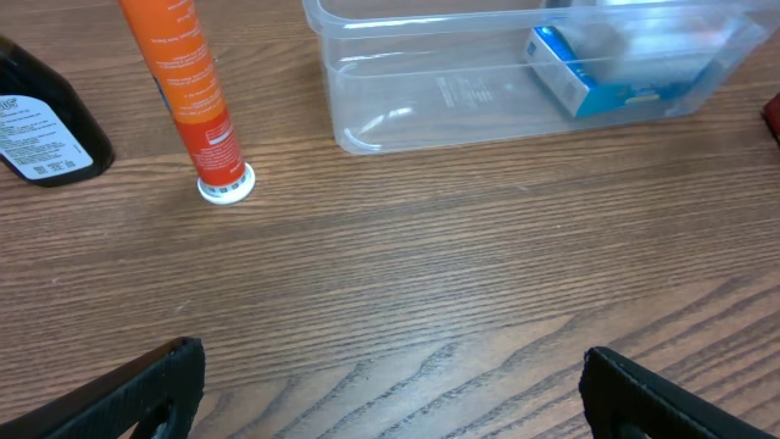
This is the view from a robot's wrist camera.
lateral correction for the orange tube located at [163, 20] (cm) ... left by 8.9
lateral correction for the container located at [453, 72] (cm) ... right by 3.6
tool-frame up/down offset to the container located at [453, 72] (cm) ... up by 4.9
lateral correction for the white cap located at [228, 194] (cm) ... left by 9.8
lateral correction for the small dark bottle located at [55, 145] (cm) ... left by 19.1
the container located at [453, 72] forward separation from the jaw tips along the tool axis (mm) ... 168
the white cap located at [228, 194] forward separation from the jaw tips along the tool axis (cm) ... 15.0
